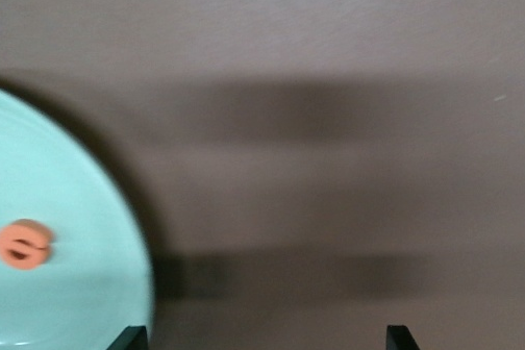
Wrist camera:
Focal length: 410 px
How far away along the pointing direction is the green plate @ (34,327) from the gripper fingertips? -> 5.4cm
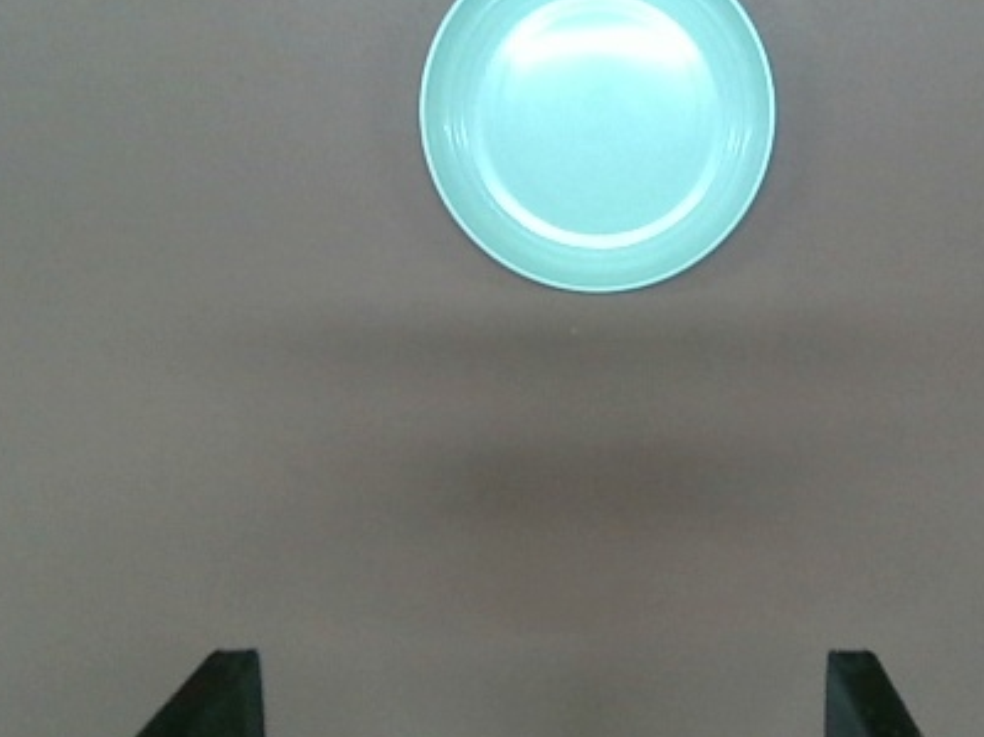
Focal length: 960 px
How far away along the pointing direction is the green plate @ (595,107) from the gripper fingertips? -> 39.6cm
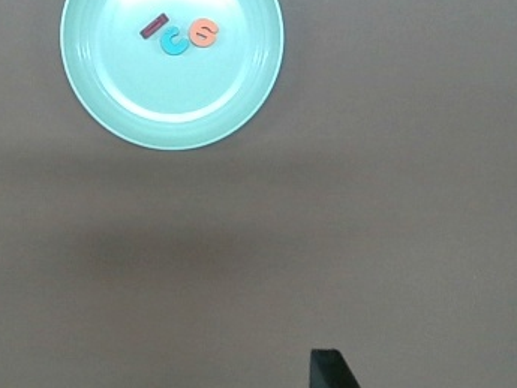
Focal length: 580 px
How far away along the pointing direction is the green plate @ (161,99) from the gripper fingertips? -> 38.1cm
